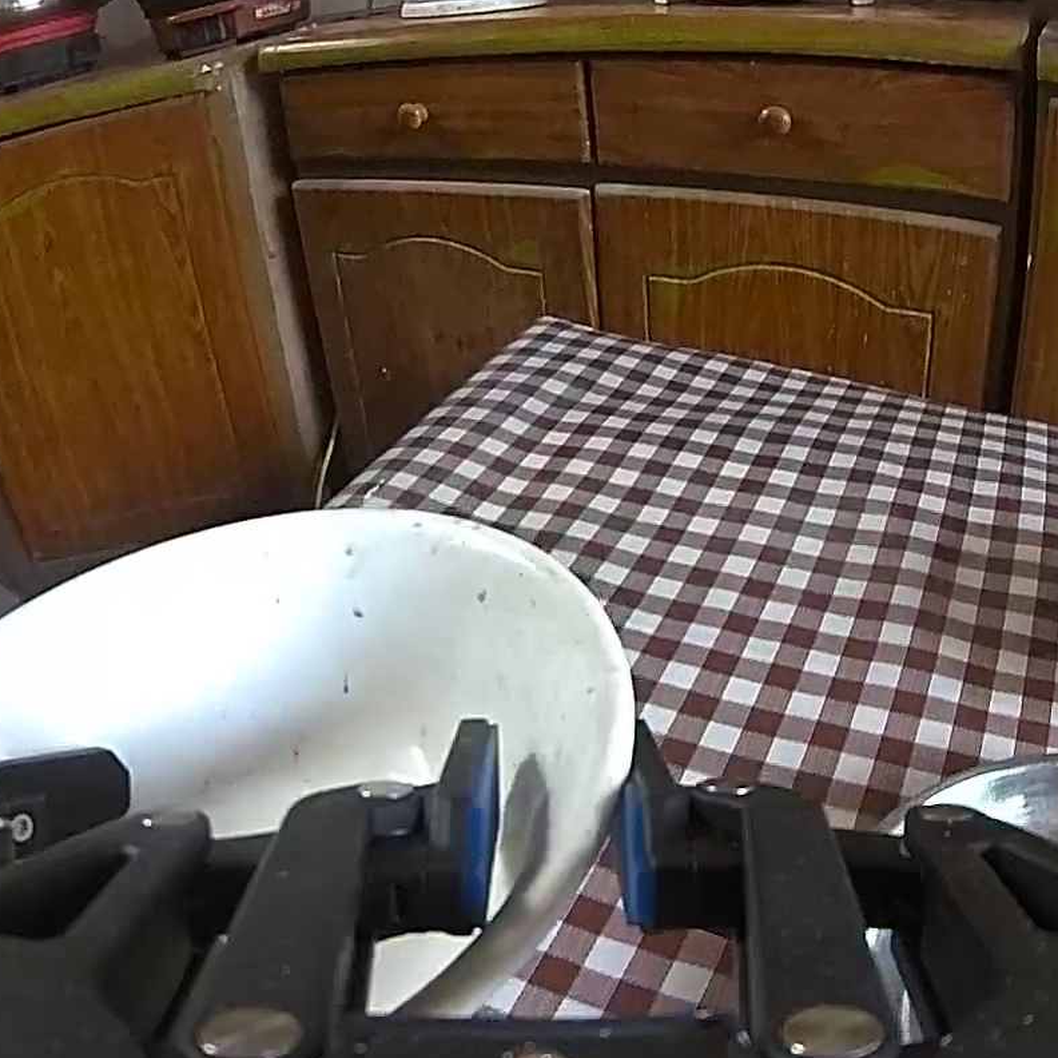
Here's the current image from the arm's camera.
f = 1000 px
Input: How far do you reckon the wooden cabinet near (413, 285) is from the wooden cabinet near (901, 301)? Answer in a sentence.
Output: The estimated distance from the wooden cabinet near (901, 301) to the wooden cabinet near (413, 285) is 0.506 metres.
